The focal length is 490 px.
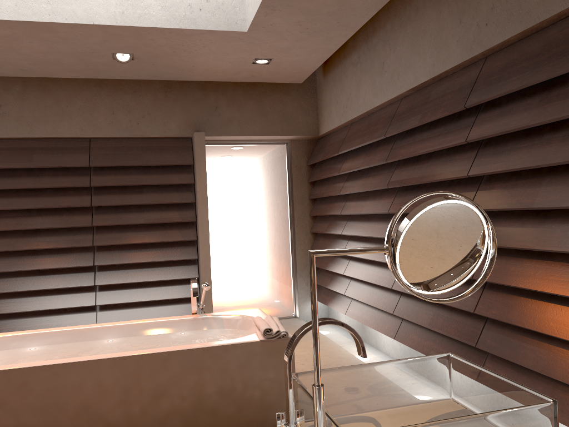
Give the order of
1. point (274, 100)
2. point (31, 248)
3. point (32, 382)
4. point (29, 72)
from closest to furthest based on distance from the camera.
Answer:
point (32, 382), point (29, 72), point (31, 248), point (274, 100)

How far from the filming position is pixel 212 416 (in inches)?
101

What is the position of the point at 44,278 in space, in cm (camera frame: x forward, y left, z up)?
(462, 225, -61)

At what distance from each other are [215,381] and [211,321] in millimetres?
805

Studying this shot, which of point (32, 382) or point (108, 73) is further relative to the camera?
point (108, 73)

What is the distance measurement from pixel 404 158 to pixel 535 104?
4.52 ft

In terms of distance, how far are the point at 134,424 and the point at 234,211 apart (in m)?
3.12

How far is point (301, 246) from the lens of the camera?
5.55 meters

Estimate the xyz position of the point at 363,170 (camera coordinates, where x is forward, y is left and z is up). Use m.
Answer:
(4.32, -0.69, 0.38)

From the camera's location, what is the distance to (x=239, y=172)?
5412 millimetres

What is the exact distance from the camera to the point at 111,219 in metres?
4.75

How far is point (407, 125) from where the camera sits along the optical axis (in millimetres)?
3359

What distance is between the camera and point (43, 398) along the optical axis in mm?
2363

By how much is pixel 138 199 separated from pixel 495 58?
3.43m

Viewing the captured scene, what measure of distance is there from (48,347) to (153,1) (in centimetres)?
238

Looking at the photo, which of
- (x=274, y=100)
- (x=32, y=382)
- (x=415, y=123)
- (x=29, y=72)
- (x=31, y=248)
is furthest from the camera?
(x=274, y=100)

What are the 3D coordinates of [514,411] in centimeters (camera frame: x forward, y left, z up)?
(86, -40, -35)

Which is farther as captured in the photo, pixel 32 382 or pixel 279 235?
pixel 279 235

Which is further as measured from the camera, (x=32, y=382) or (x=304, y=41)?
(x=304, y=41)

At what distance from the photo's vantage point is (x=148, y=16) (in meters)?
3.39

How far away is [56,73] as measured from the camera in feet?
14.2

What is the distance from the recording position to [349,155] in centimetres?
457

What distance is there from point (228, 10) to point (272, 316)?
3.26 m
